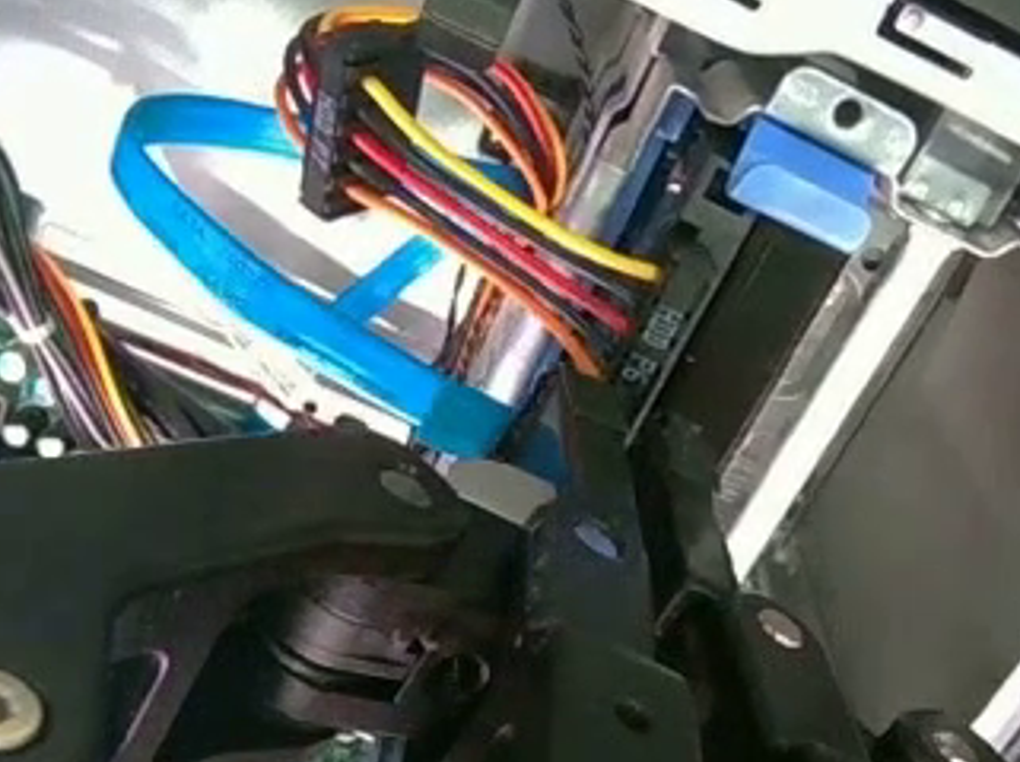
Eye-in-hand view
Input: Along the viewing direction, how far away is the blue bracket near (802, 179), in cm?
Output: Around 14.6 centimeters
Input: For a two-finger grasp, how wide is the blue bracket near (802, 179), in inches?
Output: Around 0.4 inches
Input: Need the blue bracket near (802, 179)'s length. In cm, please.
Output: Around 1.7 centimeters
